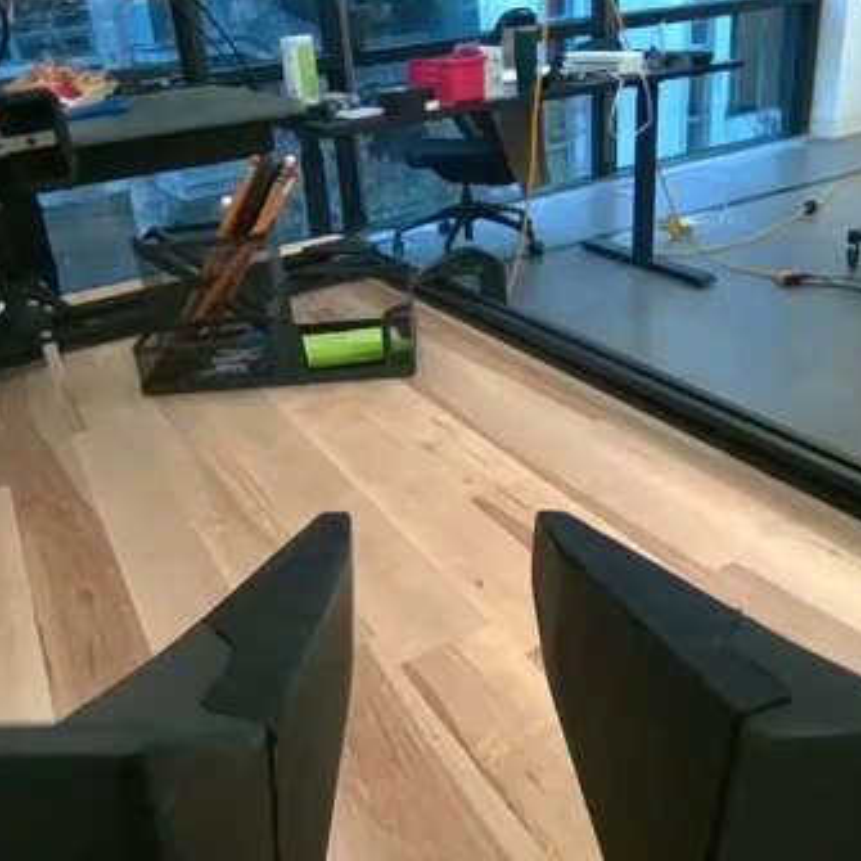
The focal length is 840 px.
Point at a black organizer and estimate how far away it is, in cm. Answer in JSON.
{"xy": [232, 350], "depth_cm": 61.5}
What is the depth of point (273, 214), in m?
0.606
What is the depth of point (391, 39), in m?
3.685
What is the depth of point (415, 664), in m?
0.338
